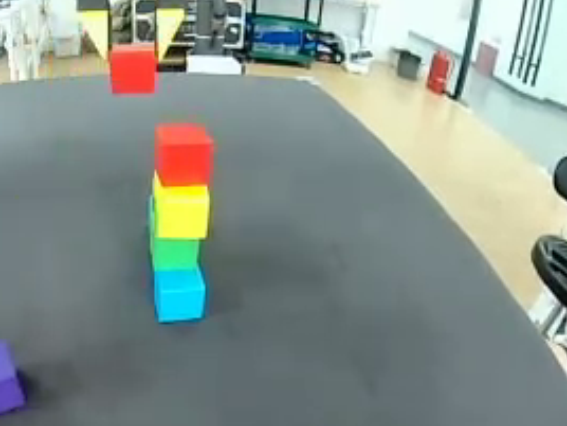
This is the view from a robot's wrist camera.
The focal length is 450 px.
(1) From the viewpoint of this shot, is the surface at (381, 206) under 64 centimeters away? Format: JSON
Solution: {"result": true}
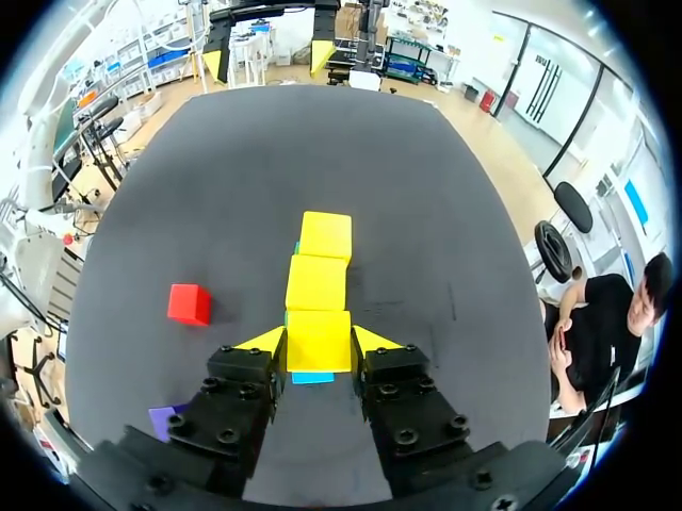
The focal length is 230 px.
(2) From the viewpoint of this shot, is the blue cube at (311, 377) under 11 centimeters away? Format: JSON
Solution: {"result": false}
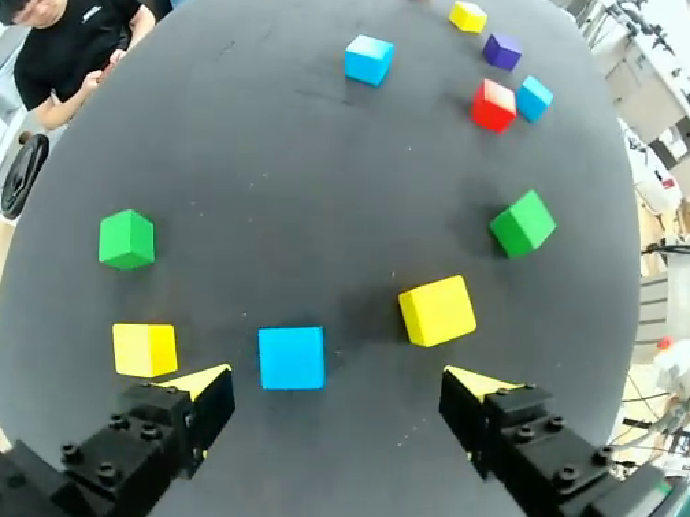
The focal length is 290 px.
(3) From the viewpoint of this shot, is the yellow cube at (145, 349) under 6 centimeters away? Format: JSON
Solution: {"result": false}
